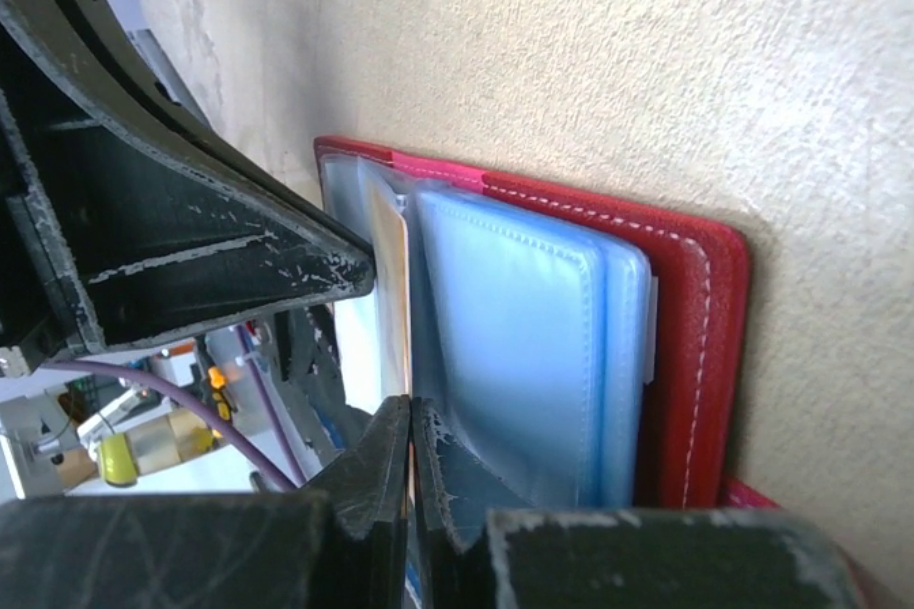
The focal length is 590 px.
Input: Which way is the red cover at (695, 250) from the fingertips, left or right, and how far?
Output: Roughly 3.9 centimeters to the right for the red cover at (695, 250).
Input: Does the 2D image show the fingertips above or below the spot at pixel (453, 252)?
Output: In the 2D image, the fingertips are below the spot at pixel (453, 252).
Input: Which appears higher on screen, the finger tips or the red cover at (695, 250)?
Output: The red cover at (695, 250) is higher in the photo.
